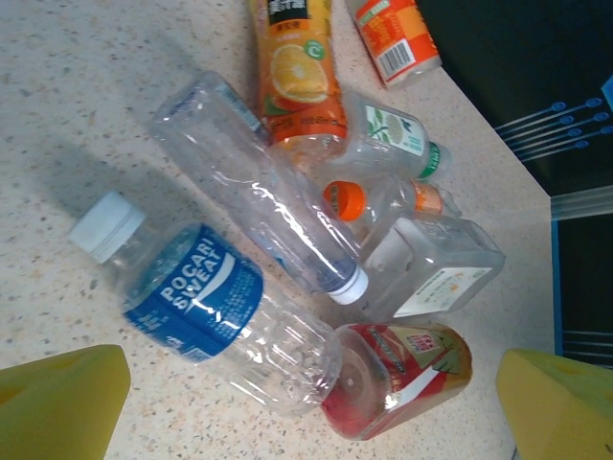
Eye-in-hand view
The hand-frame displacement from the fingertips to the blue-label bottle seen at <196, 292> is 53mm to the left, 31mm down and 71mm forward.
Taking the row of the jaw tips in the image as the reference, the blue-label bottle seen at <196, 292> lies above it.
